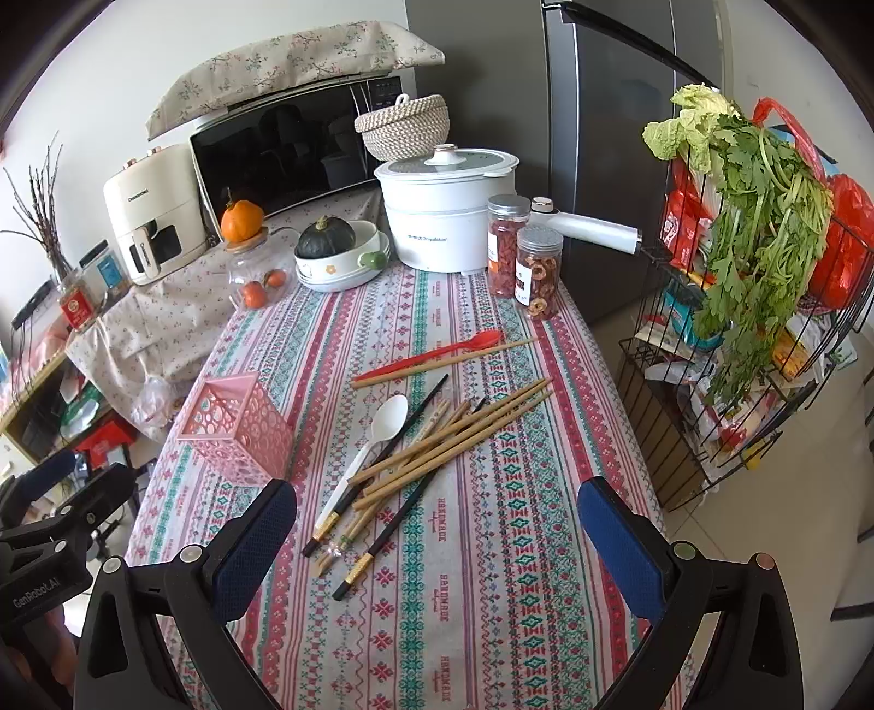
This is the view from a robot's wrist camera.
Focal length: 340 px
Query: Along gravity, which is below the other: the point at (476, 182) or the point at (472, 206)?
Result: The point at (472, 206)
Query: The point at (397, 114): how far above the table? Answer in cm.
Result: ~28.3 cm
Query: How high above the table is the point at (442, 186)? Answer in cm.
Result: ~16.8 cm
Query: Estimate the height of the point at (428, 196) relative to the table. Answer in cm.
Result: ~15.3 cm
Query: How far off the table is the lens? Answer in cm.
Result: ~28.2 cm
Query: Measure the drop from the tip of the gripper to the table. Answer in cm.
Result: ~16.3 cm
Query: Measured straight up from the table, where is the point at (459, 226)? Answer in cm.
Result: ~10.1 cm
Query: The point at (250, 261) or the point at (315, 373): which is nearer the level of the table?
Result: The point at (315, 373)
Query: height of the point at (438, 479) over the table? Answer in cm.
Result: ~0.0 cm
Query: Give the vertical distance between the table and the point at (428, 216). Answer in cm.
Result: ~12.0 cm
